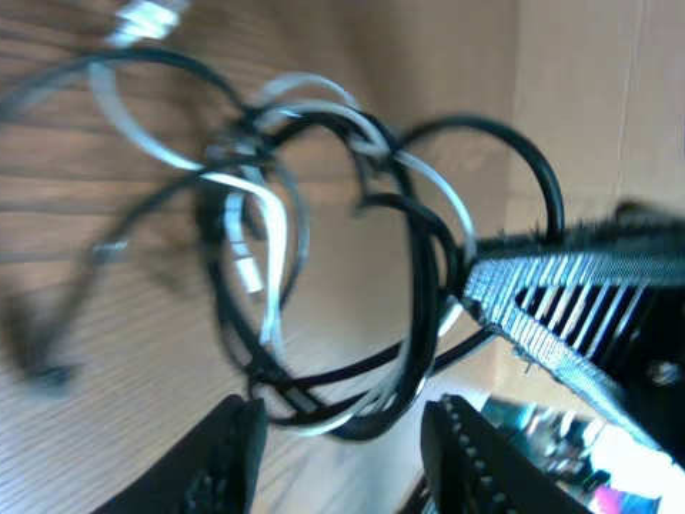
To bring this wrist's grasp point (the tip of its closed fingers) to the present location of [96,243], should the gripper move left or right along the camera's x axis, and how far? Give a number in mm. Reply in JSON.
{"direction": "left", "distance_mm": 99}

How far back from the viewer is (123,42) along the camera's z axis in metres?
0.186

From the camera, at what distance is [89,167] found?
0.590 ft

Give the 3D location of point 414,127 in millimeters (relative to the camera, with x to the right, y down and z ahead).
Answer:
(69, -123, 441)

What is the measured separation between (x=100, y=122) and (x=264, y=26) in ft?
0.376

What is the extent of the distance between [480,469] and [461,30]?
551 mm

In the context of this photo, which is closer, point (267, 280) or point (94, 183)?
point (94, 183)

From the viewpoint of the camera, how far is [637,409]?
0.438 feet

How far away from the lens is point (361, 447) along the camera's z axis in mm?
425

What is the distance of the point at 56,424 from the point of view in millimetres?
181

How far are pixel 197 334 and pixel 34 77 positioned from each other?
5.22 inches

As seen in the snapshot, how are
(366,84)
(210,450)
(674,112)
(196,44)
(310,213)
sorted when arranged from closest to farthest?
1. (210,450)
2. (196,44)
3. (310,213)
4. (366,84)
5. (674,112)

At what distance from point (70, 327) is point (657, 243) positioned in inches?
8.04

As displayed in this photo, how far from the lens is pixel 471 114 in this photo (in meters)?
0.592

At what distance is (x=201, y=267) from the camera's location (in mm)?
236

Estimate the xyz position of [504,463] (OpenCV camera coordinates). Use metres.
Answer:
(0.023, 0.029, 0.065)

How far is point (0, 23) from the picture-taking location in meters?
0.150

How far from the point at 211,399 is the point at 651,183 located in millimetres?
741

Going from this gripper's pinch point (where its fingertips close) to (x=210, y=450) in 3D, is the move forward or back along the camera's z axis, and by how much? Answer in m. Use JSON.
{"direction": "back", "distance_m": 0.025}

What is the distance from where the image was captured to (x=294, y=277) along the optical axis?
30.5 centimetres

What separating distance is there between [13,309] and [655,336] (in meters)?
0.209

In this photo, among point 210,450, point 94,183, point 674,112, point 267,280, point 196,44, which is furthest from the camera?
point 674,112

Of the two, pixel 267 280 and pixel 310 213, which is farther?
pixel 310 213

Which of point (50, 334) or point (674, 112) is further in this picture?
point (674, 112)

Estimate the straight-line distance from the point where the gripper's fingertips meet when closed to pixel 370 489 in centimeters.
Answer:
41.0

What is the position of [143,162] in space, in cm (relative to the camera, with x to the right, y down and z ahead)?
(-8.6, -4.1, 20.0)

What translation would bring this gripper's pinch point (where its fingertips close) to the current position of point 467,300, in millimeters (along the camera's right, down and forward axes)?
(35, -22, 35)
